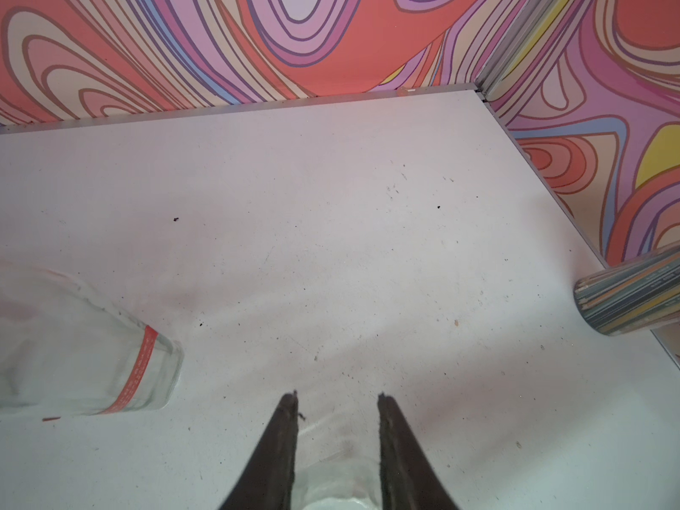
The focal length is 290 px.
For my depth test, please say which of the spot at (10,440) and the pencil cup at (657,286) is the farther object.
From the camera's viewpoint, the farther of the spot at (10,440) and the pencil cup at (657,286) is the pencil cup at (657,286).

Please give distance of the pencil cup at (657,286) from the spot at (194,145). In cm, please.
Measured point to point, the pencil cup at (657,286) and the spot at (194,145) are 60.5cm apart.

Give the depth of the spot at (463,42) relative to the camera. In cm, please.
The range from the camera to the spot at (463,42) is 54.9cm.

